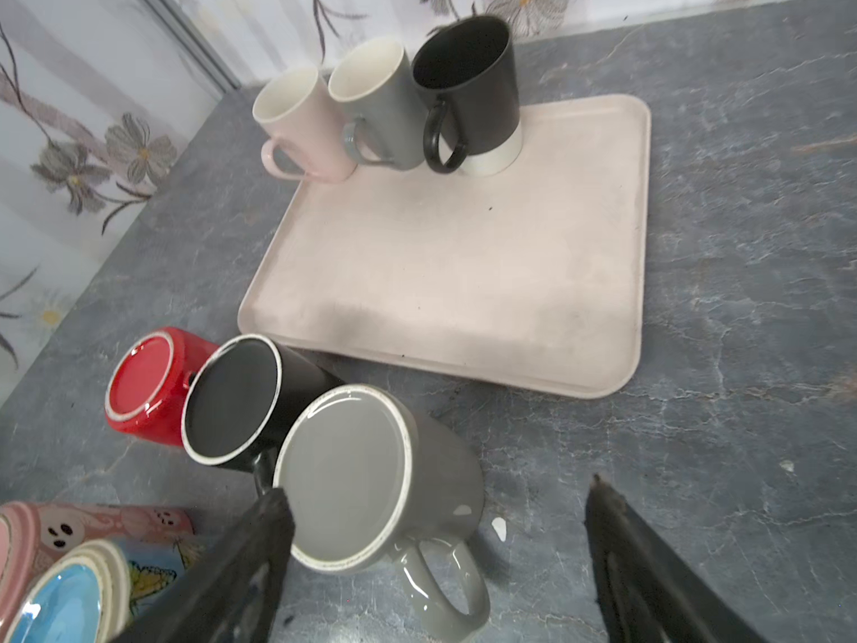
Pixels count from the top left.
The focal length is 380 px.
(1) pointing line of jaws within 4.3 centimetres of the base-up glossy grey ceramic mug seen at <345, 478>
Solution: no
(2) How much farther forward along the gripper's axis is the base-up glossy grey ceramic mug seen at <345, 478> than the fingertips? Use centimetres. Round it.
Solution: 6
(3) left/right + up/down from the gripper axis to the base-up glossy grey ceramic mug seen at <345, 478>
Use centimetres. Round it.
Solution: left by 4; down by 6
